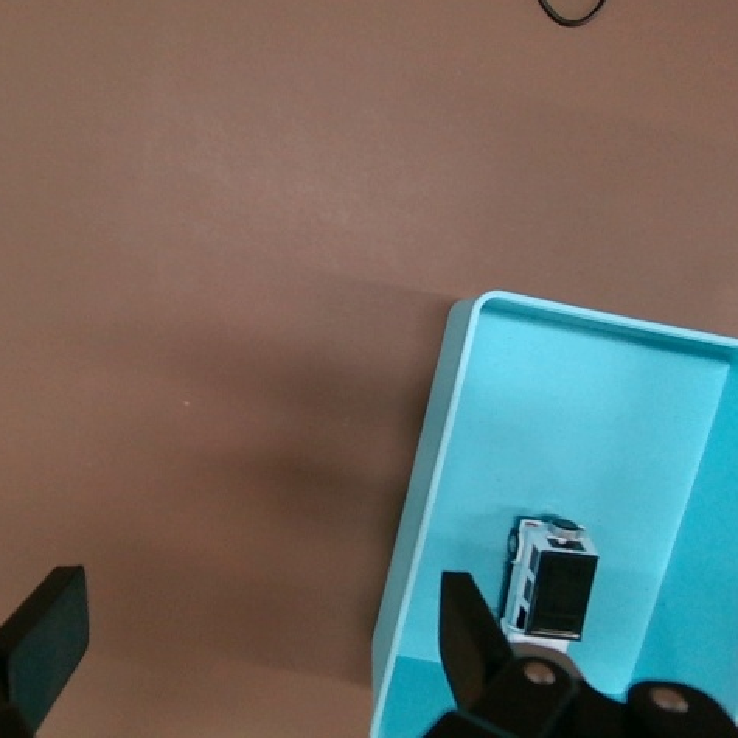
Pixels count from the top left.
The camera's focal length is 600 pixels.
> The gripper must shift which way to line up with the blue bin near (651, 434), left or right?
right
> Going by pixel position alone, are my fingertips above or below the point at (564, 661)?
above
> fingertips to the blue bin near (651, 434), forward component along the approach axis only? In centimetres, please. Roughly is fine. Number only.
30
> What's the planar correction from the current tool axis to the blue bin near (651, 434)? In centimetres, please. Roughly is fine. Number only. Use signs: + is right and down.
[28, 3]
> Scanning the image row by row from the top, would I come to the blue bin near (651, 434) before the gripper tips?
yes
